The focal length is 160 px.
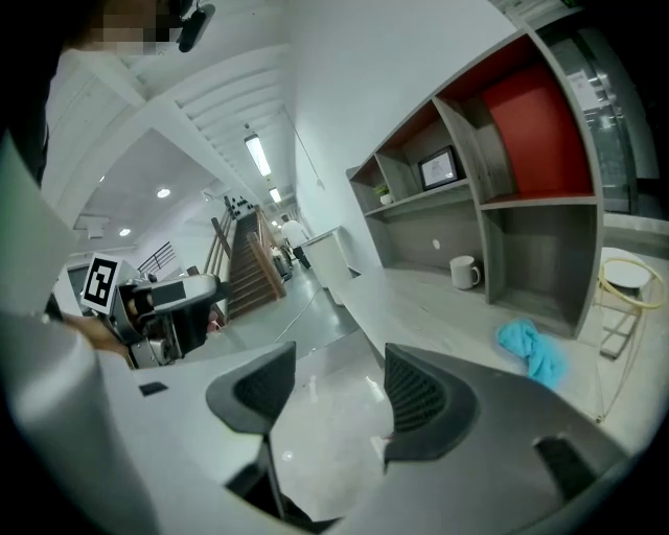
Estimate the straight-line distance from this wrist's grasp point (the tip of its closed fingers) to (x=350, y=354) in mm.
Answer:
1308

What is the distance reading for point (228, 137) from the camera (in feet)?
5.306

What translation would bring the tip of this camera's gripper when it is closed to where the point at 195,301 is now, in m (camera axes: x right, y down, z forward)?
(-0.149, -0.016, 0.030)

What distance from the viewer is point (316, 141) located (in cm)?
129.1

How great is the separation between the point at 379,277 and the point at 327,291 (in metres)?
1.495

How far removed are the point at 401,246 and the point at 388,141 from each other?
0.573 m

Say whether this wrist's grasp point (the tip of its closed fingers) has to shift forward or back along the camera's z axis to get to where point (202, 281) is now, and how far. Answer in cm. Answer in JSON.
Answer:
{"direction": "forward", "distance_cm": 3.4}

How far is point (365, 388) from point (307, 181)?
277.1 centimetres

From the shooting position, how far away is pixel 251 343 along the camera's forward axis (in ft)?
5.405

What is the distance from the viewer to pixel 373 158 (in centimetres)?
57.7

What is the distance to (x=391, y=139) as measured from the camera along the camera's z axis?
0.431 m

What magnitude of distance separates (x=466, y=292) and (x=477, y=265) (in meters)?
0.125

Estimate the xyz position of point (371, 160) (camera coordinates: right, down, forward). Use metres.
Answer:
(0.142, -0.463, 0.599)

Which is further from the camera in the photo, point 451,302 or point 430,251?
point 430,251

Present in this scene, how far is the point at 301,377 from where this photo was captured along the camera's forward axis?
3.789 feet

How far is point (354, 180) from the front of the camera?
82.1 cm

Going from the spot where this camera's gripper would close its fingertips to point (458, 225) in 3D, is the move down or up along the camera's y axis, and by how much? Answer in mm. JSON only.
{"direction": "up", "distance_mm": 207}

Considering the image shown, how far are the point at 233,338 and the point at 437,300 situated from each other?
258.3 centimetres

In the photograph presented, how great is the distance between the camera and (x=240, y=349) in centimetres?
157.4

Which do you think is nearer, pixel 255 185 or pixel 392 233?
pixel 392 233

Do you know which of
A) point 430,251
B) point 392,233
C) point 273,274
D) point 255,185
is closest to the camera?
point 430,251

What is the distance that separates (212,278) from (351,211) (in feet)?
4.506

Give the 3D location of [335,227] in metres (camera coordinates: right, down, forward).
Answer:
(-0.051, -0.564, 2.170)

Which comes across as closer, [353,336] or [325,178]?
[353,336]

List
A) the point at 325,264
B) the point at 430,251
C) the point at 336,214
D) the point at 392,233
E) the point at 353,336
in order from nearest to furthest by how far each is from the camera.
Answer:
1. the point at 430,251
2. the point at 392,233
3. the point at 353,336
4. the point at 325,264
5. the point at 336,214

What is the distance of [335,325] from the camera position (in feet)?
4.549

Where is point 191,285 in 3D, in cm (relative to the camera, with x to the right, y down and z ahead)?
(-16.1, 2.0, 13.5)
